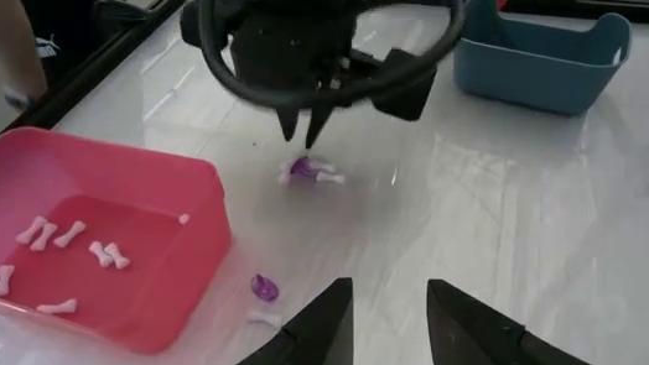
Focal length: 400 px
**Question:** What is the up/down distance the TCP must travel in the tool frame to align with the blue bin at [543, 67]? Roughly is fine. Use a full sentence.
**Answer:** For the arm to point straight at the blue bin at [543, 67], its up/down shift in the gripper's own frame is 0.07 m up.

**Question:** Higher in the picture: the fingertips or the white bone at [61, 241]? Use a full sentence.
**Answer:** In the picture, the white bone at [61, 241] appears higher than the fingertips.

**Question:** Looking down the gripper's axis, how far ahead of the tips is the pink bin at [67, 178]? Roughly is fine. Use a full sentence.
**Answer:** Measured along the approach axis, the fingertips are short of the pink bin at [67, 178] by 0.23 m.

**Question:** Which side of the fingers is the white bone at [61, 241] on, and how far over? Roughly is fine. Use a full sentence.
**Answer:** In the left-right direction, the white bone at [61, 241] is displaced from the claw by 0.24 m left.

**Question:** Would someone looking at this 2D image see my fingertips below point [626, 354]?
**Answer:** No.

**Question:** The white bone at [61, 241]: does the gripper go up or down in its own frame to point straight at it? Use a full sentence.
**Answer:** To aim directly at the white bone at [61, 241], the end effector must shift, in its own frame, down.

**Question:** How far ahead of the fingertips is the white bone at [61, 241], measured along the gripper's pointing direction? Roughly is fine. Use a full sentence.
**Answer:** Along where the gripper points, the separation between its tips and the white bone at [61, 241] is 0.19 m.

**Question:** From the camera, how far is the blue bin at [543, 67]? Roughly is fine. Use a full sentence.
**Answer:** The distance from the camera to the blue bin at [543, 67] is 0.35 m.

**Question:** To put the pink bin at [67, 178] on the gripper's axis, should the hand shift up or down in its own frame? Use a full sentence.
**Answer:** In the gripper's own frame, pointing straight at the pink bin at [67, 178] requires the gripper to move down.

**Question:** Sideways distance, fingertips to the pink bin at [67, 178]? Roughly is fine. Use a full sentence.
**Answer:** Taken left-right from the claw, the pink bin at [67, 178] is located 0.25 m left.

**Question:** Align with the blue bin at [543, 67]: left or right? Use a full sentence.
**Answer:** Measured against the claw, the blue bin at [543, 67] lies right.

